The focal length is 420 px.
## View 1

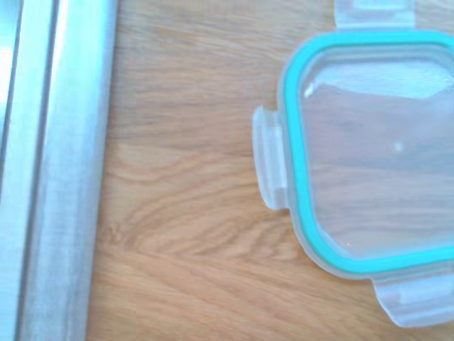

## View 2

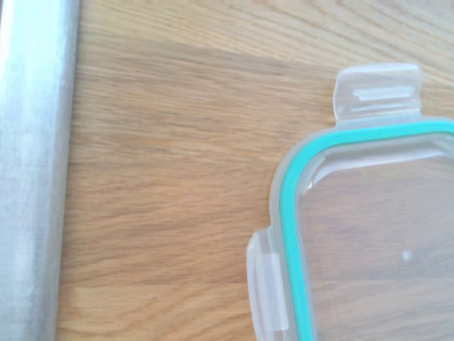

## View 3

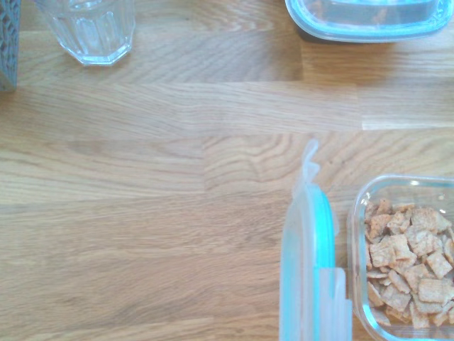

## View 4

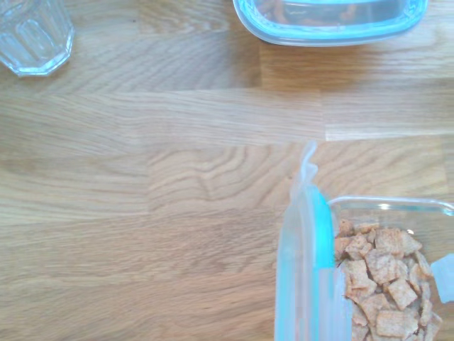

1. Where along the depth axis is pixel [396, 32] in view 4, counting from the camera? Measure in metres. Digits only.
0.328
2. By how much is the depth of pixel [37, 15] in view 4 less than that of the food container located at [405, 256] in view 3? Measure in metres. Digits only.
0.053
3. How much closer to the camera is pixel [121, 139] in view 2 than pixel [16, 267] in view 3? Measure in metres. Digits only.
0.161
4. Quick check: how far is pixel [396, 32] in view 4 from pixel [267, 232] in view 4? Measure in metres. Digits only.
0.184
